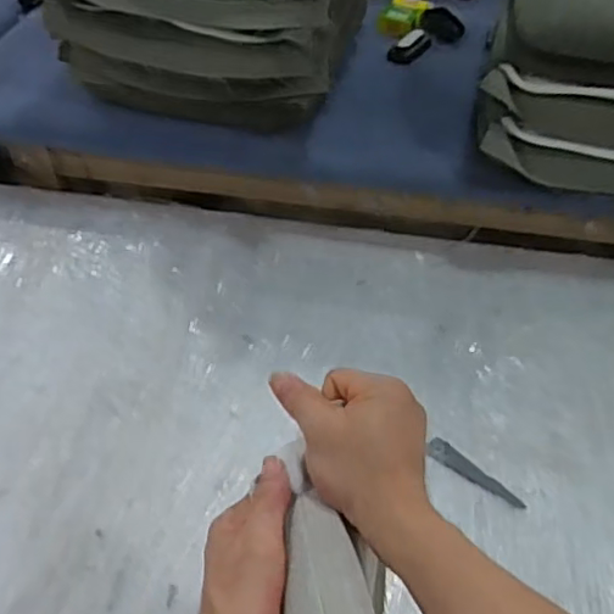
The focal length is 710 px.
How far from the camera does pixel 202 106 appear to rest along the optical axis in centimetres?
129.1

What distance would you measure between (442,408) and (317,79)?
0.549 m

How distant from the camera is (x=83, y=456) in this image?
0.996 m

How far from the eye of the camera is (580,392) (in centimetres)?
103.8

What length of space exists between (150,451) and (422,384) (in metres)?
0.407

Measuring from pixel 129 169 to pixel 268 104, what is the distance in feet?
1.153

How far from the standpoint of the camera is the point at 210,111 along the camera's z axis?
1.297m

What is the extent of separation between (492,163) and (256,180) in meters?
0.419

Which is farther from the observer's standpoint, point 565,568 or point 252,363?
point 252,363

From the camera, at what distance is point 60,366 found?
1105 millimetres

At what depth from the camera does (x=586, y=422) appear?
3.285 feet

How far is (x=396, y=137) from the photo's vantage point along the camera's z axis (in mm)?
1492

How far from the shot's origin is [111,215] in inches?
53.31

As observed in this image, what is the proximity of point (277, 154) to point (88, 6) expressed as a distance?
1.207ft

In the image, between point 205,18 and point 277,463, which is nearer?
point 277,463

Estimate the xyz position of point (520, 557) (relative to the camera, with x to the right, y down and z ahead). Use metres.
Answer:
(0.273, 0.320, 0.872)

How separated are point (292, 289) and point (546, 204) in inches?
18.00

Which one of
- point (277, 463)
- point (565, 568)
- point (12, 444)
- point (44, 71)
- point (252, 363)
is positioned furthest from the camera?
point (44, 71)

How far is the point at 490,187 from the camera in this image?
1.252 m

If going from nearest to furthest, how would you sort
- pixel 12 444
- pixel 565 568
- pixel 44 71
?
1. pixel 565 568
2. pixel 12 444
3. pixel 44 71

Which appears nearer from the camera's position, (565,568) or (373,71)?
(565,568)

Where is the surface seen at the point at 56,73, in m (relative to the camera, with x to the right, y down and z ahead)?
(-0.471, -0.431, 1.418)

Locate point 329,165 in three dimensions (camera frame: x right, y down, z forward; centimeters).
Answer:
(3.9, -23.5, 125.5)
